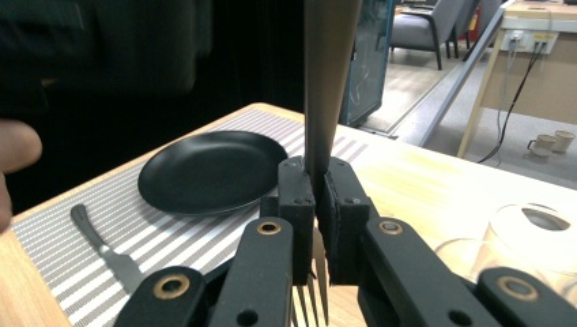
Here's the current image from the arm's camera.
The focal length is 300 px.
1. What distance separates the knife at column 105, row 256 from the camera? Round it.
0.33 m or so.
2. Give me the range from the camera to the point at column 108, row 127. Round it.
Around 1.07 m.
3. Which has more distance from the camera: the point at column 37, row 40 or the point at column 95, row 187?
The point at column 95, row 187 sits farther back.
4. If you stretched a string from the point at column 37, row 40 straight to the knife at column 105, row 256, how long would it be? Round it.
They're about 0.33 m apart.
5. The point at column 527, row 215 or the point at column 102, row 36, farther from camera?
It's the point at column 527, row 215.
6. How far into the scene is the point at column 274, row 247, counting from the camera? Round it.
I'd say 0.06 m.
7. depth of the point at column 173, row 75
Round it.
The depth is 0.07 m.
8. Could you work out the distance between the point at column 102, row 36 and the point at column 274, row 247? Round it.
Somewhere around 0.06 m.
